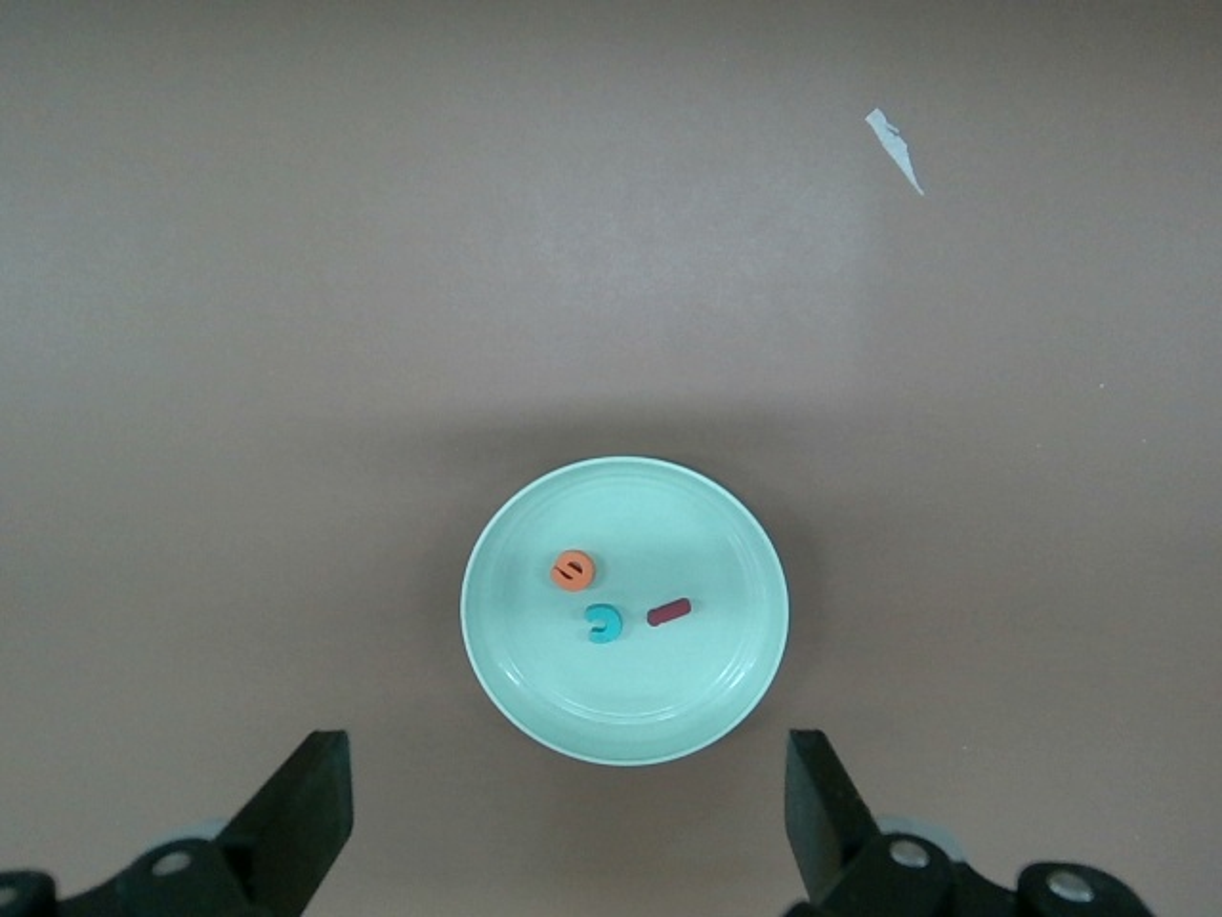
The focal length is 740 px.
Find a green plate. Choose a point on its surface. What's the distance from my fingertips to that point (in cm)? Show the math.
Where the fingertips would meet: at (570, 746), depth ≈ 16.4 cm
Green plate: at (652, 696), depth ≈ 47.5 cm
Forward = object depth - fingertip depth = 47.5 - 16.4 = 31.1 cm
Right of the fingertips ≈ 3.3 cm
Down from the fingertips ≈ 8.5 cm
Total distance = √(forward² + right² + down²) = √(31.1² + 3.3² + 8.5²) = 32.4 cm
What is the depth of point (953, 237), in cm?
42.2
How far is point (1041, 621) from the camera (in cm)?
46.3
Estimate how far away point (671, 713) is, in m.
0.47
